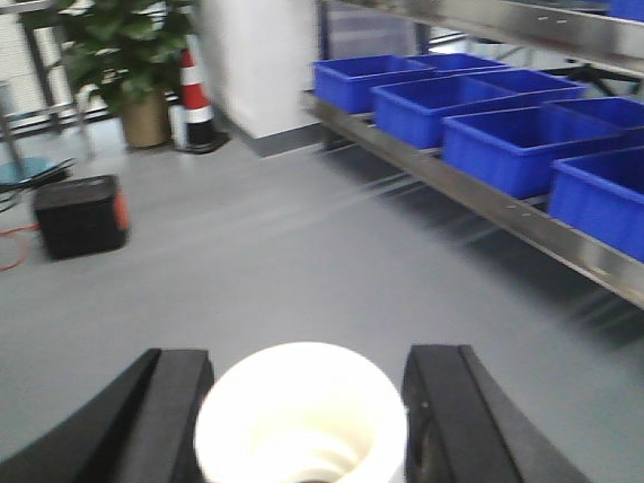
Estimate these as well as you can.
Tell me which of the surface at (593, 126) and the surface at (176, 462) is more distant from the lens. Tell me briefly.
The surface at (593, 126) is further away.
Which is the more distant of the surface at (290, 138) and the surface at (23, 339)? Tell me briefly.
The surface at (290, 138) is farther.
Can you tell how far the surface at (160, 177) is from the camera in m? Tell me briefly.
2.63 meters from the camera.
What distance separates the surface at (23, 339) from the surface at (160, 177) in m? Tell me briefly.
The distance is about 1.08 meters.
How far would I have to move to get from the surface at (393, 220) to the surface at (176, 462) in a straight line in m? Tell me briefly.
Close to 2.17 meters.
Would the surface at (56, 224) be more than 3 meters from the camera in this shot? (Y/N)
N
